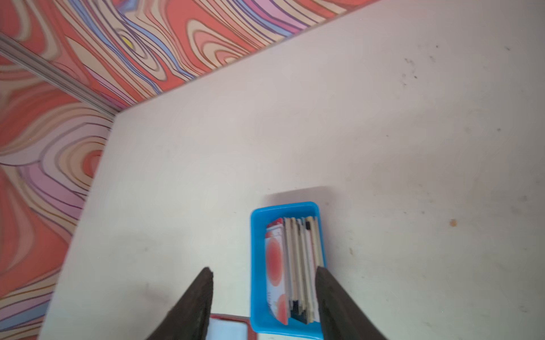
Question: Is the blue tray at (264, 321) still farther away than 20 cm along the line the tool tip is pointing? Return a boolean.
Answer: false

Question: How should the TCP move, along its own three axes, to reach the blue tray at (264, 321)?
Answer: right by 0.5 cm, down by 16.1 cm, forward by 6.2 cm

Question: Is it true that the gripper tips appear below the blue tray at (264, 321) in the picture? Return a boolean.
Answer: false

